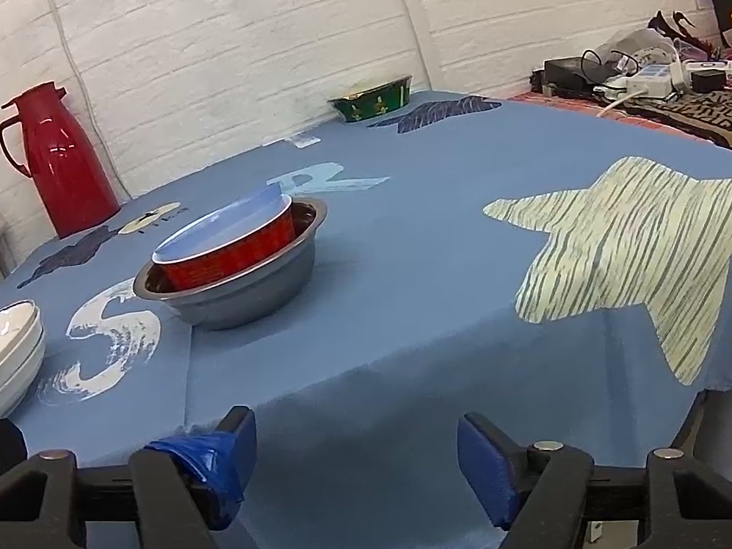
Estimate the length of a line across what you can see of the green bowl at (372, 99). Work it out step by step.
True span ≈ 14.0 cm
Opposite edges: (337, 113), (410, 90)
Apparent span = √((410 − 337)² + (113 − 90)²) = 77 px
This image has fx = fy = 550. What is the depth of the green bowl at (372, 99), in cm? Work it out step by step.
Distance = focal length × true span ÷ apparent span = 550 × 14.0 ÷ 77 = 100.0 cm
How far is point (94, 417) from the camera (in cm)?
30.5
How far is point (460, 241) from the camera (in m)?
0.370
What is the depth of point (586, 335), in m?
0.288
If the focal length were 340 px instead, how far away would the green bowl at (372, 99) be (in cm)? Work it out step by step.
Distance = focal length × true span ÷ apparent span = 340 × 14.0 ÷ 77 = 61.8 cm
